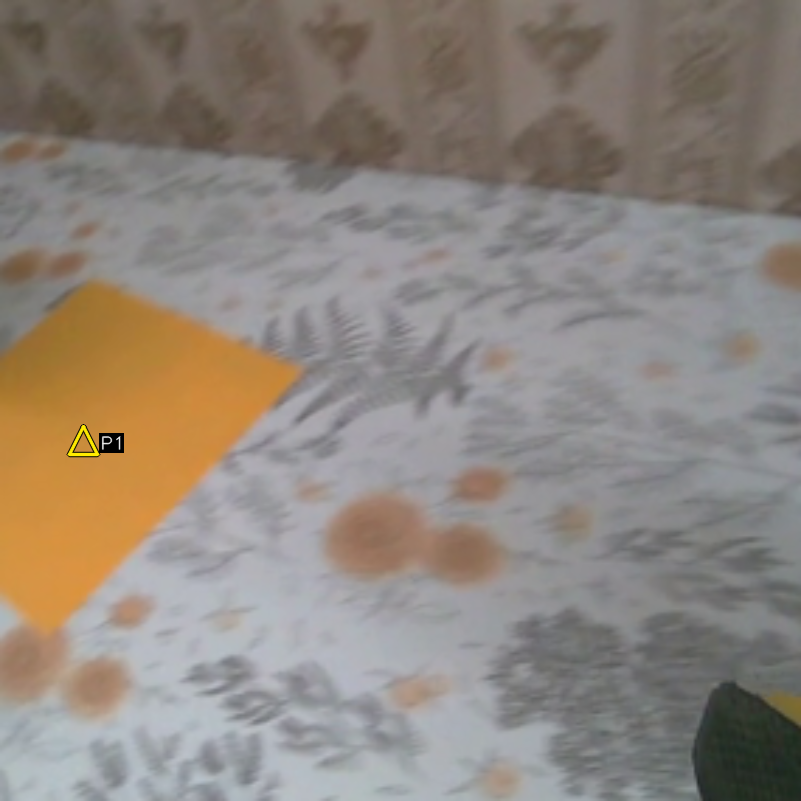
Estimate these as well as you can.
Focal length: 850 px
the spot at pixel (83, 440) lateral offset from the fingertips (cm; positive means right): -11.3
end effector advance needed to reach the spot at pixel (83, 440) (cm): 36.7
